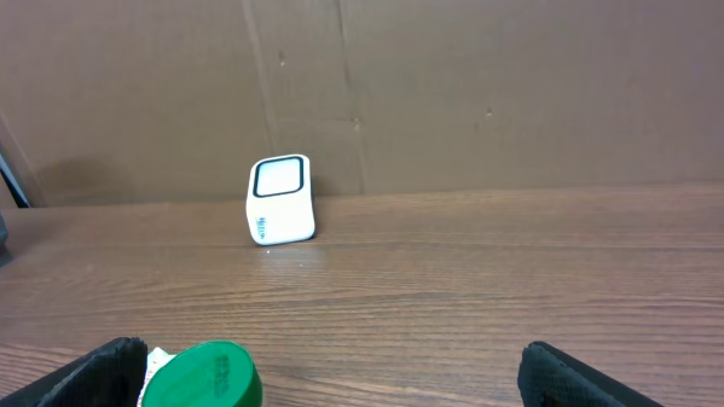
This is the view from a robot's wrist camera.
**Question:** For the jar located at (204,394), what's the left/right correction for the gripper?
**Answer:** Left by 7.3 centimeters

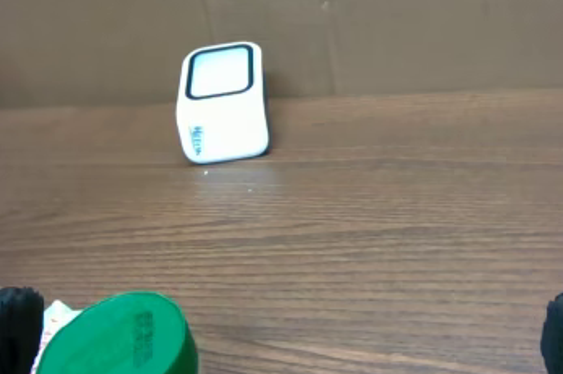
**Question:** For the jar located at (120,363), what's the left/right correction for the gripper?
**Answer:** Left by 7.3 centimeters

